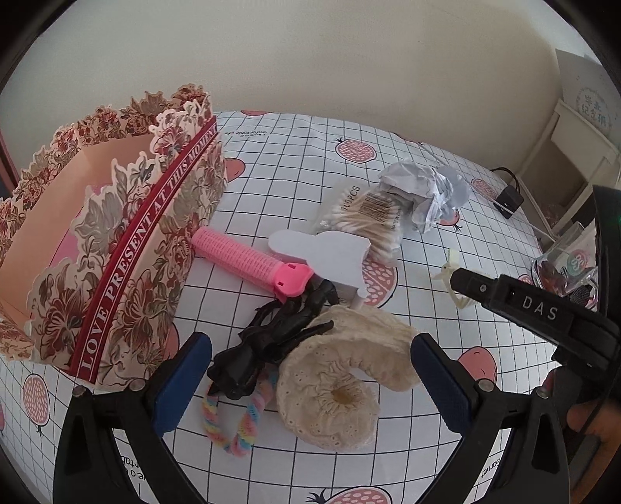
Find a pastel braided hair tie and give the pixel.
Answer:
(233, 427)

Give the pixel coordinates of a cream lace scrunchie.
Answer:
[342, 380]

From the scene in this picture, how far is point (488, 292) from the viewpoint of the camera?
12.2 centimetres

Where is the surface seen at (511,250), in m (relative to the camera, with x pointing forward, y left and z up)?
(0.263, -0.305, 0.025)

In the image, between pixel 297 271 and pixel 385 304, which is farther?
pixel 385 304

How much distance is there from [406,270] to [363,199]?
0.080 metres

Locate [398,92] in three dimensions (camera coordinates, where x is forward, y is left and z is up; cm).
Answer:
(35.4, -17.7, 34.5)

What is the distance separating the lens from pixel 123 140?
0.184m

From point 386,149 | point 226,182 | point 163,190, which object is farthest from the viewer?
point 386,149

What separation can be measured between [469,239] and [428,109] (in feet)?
1.031

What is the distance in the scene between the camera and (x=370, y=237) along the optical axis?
0.202 meters

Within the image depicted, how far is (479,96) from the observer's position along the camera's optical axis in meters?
0.303

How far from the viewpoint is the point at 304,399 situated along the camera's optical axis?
12.5cm

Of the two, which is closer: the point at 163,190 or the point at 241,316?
the point at 163,190

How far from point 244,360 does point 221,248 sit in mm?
90

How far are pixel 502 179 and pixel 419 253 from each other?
0.425 meters

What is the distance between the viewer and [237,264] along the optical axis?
0.174 m

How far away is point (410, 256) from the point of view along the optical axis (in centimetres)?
22.7

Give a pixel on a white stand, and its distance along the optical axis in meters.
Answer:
[326,252], 0.189 meters

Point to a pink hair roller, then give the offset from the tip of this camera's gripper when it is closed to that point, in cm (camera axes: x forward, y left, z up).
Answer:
(248, 258), offset (4.3, 4.5, 4.1)

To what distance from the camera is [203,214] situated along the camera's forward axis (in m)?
0.199

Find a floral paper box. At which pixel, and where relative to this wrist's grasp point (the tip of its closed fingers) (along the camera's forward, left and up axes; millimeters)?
(117, 240), offset (-38, 99, 48)
